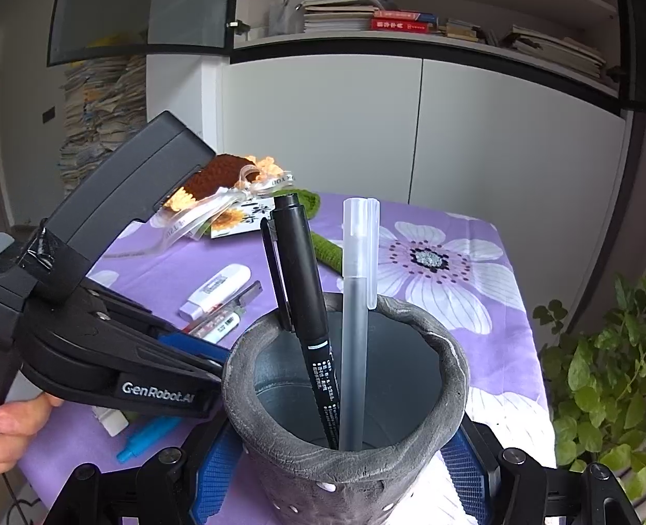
Q: The grey pen holder at pixel (334, 504) vs the point at (321, 225): is the first one nearer the camera?
A: yep
Q: The frosted grey pen at pixel (357, 317) vs the point at (149, 245): is the first one nearer the camera?
A: yep
Q: The point at (549, 291) vs the black pen at pixel (300, 286): is the first one nearer the camera?
A: nope
Q: The point at (129, 431) vs the point at (607, 223): is the first one nearer the camera?
A: yep
Q: The point at (335, 229) vs the point at (382, 266): is the first one nearer the camera?
A: nope
Q: Report the point-to-point distance between the black pen at pixel (300, 286) and the point at (607, 223). Tell me briefly.
A: About 86.8 cm, straight-line.
Q: How far apart are the frosted grey pen at pixel (357, 317) and the grey pen holder at pixel (334, 504) in real space, point to point? Answer in a sentence.
A: That's roughly 5.7 cm.
